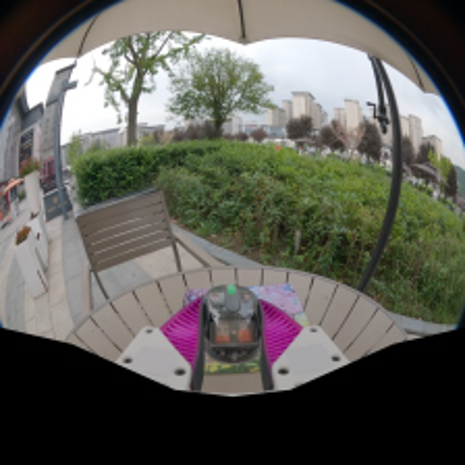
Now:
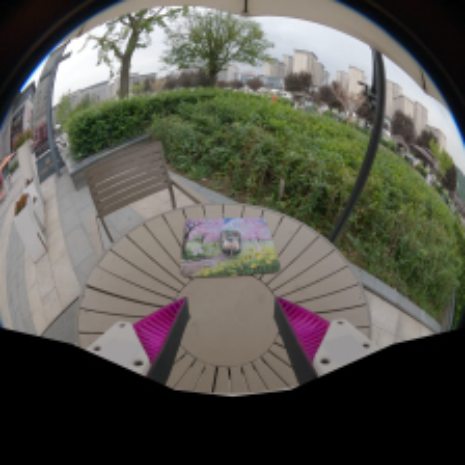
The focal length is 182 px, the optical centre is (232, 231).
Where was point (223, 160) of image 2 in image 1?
[233, 215]
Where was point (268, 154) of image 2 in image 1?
[281, 204]
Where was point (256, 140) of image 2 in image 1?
[266, 190]
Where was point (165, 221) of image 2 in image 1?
[158, 289]
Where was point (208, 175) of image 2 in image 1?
[218, 231]
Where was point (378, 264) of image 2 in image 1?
[403, 300]
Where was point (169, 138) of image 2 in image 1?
[176, 191]
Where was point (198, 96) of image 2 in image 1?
[204, 148]
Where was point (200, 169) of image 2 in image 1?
[209, 224]
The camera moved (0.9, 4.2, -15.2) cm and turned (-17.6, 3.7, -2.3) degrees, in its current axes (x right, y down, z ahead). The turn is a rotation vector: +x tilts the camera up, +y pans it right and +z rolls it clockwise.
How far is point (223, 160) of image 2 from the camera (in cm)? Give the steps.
Same point in image 1: (233, 215)
Lens distortion: small
Corrected for the turn = (233, 215) rotated by (17.6, -3.7, 2.3) degrees = (223, 155)
Shift in y = 155 − 160 = -5 px, too small to triangulate
Depth by eye ≈ 212.0 cm
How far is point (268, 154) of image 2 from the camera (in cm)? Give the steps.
Same point in image 1: (281, 204)
Lens distortion: too large to triangulate
Depth by eye ≈ 178.7 cm
